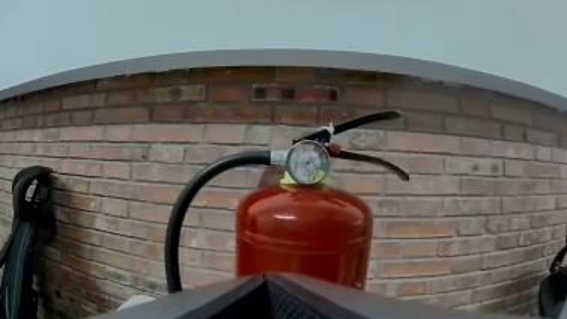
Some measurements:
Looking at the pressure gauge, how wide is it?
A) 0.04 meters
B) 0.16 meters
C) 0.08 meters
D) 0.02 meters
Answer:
A) 0.04 meters
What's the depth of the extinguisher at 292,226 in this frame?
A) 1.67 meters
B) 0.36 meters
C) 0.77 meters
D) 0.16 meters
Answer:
D) 0.16 meters
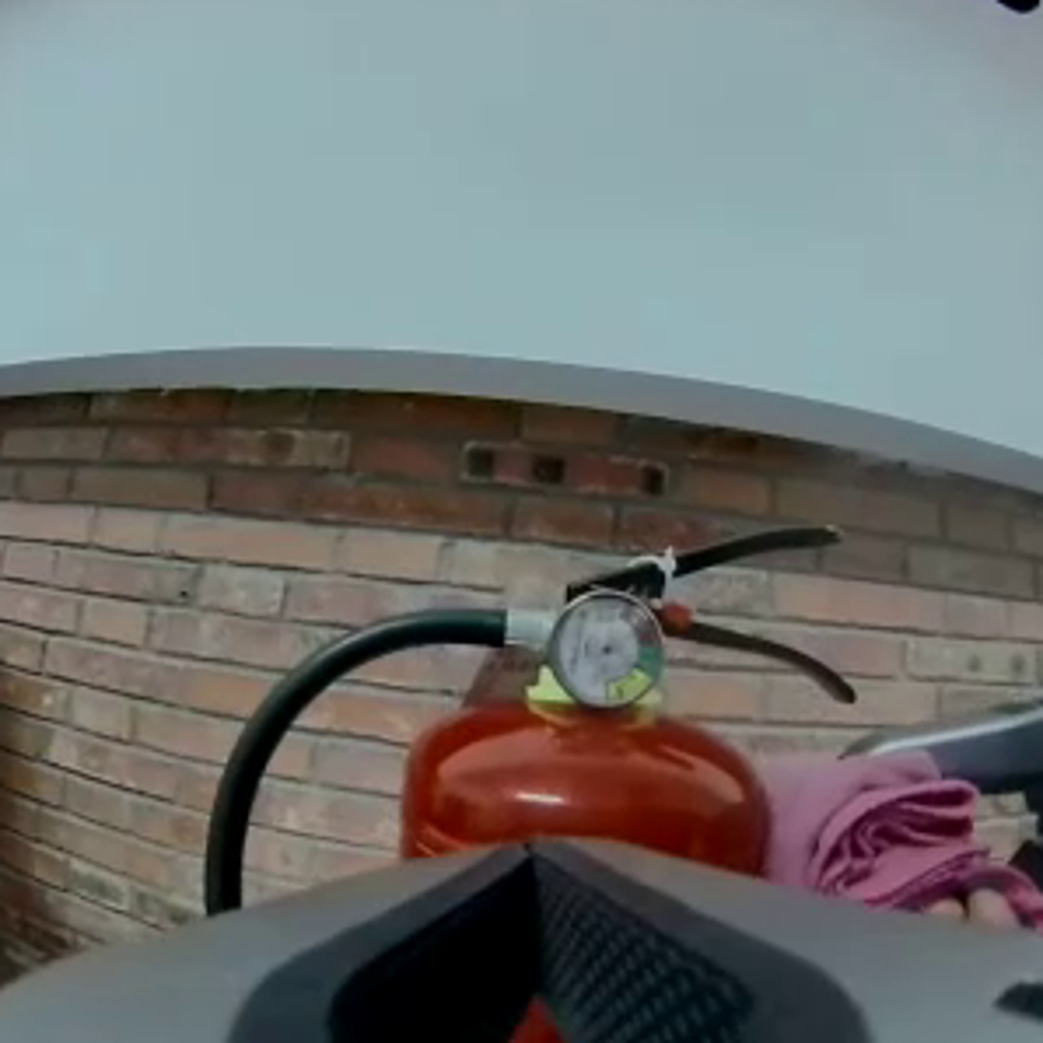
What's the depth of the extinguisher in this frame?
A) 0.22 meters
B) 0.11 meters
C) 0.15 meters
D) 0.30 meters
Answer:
C) 0.15 meters
